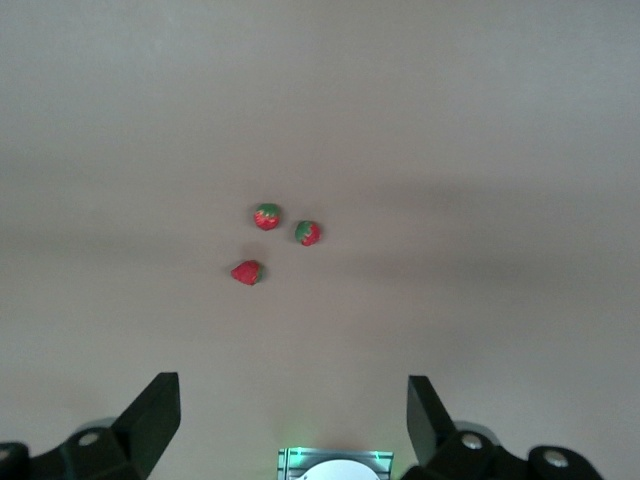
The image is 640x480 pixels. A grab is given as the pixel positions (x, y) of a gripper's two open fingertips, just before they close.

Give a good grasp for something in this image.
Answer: [[246, 285], [248, 254]]

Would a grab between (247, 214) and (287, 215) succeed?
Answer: Yes

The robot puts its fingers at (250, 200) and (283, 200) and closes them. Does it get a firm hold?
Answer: No

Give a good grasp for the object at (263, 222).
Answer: [[248, 207], [286, 221]]

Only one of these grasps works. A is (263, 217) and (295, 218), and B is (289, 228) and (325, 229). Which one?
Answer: B

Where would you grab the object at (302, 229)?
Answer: [[288, 229], [327, 231]]

